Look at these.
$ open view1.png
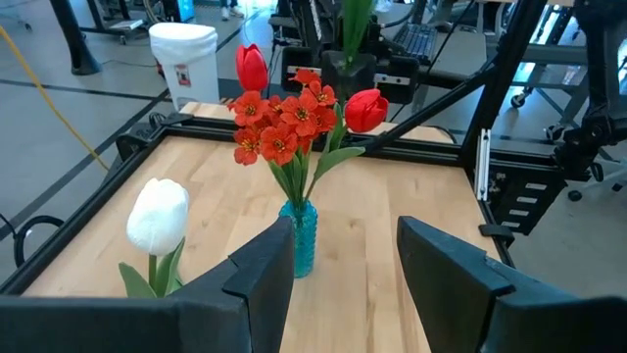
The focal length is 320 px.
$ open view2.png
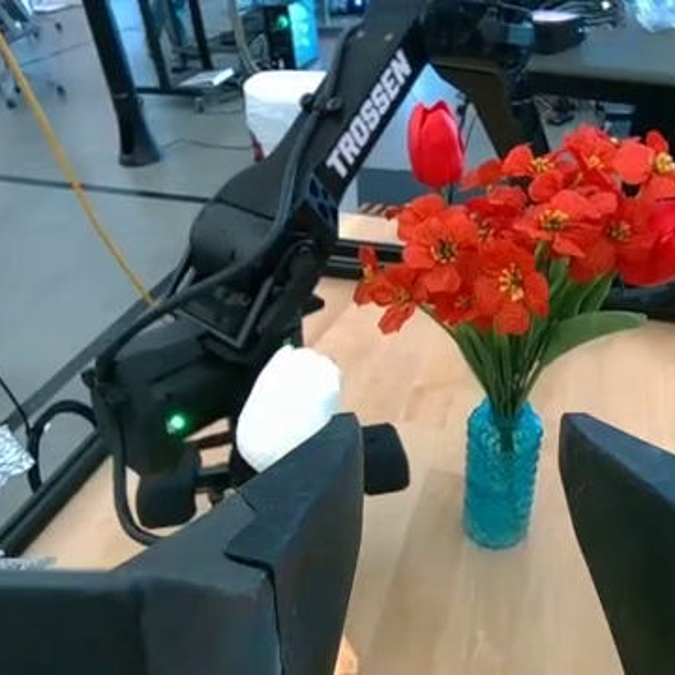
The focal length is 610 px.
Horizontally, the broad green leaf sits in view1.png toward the left.
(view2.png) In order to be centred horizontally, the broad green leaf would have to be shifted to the left.
